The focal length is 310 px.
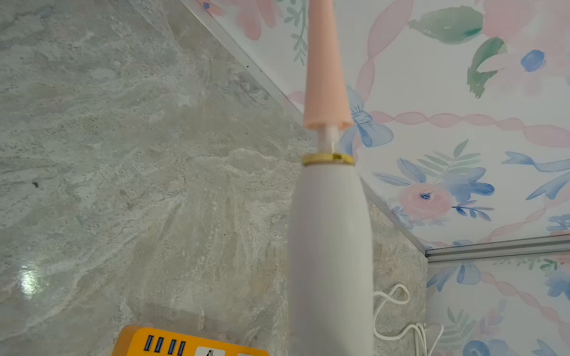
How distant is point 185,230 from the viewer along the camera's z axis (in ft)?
1.216

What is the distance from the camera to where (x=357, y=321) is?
71 millimetres

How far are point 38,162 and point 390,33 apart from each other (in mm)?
404

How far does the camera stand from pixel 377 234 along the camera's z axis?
2.128ft

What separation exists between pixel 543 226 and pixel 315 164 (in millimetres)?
814

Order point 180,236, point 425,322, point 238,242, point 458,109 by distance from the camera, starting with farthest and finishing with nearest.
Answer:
point 425,322 > point 458,109 > point 238,242 > point 180,236

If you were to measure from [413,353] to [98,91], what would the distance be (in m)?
0.725

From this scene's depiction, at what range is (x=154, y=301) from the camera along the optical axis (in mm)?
330

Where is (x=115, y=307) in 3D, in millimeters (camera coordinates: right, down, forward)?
(-155, 115, 308)

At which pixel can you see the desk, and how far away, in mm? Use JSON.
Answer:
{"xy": [37, 155], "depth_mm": 304}

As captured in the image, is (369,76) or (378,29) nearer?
(378,29)

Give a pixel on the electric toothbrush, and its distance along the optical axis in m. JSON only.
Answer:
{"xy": [331, 277], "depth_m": 0.071}

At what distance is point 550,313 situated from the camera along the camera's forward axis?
0.583 meters

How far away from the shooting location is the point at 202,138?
415mm

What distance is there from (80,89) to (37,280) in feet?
0.543

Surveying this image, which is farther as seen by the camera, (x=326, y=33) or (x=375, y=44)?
(x=375, y=44)

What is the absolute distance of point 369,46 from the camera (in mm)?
452

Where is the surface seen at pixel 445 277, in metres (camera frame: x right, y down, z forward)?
(0.447, 0.260, 0.797)

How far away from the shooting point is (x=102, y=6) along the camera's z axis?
0.375 meters
